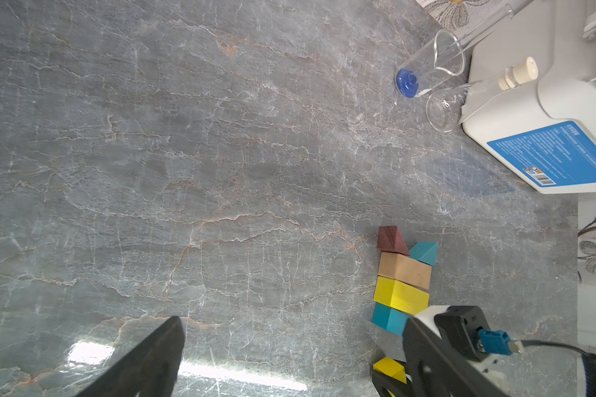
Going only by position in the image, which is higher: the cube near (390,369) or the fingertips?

The fingertips.

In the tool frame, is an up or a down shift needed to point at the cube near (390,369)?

Down.

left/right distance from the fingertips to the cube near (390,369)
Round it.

11 centimeters right.

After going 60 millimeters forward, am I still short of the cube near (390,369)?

Yes.

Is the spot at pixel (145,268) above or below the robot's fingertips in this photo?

Above.

